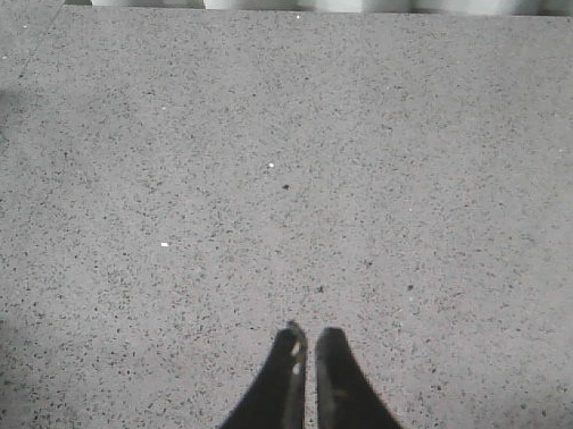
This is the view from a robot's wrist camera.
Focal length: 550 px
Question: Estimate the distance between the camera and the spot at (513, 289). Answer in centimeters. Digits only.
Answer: 36.5

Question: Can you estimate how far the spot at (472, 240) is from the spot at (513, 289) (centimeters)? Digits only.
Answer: 4.5

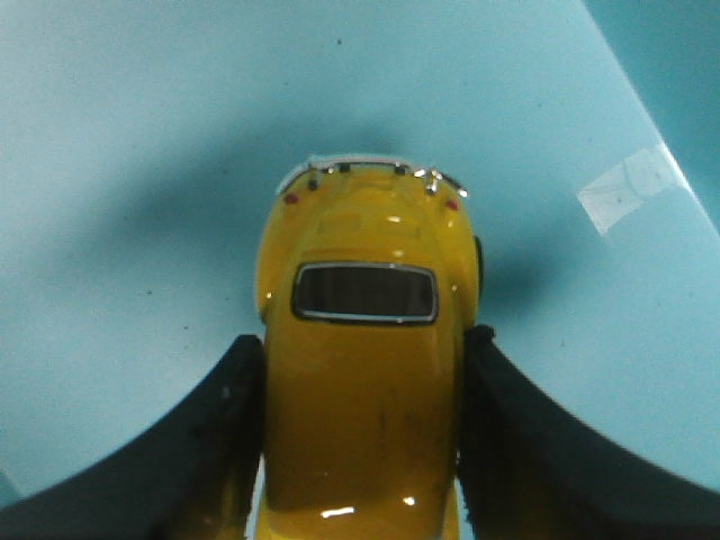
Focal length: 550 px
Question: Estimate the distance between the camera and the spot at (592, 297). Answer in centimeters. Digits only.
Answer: 16.5

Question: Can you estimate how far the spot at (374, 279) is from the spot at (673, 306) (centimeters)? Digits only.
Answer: 11.2

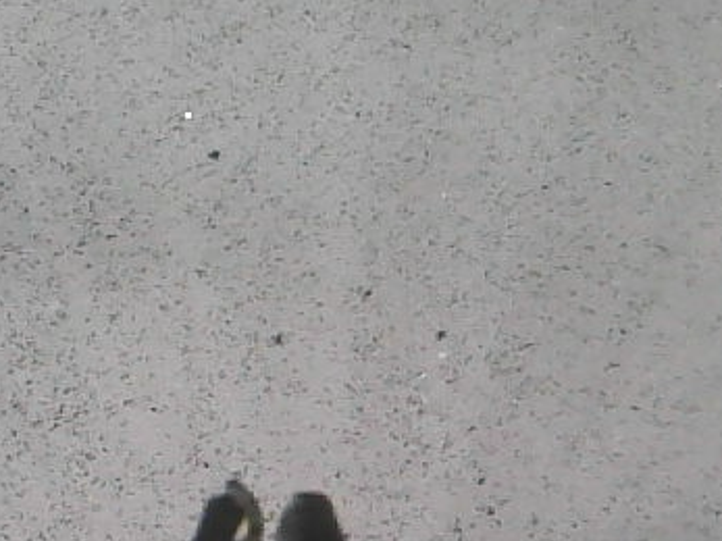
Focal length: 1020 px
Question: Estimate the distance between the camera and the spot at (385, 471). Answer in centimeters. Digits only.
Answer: 35.4

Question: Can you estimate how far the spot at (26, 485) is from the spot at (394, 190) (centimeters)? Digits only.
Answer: 18.4

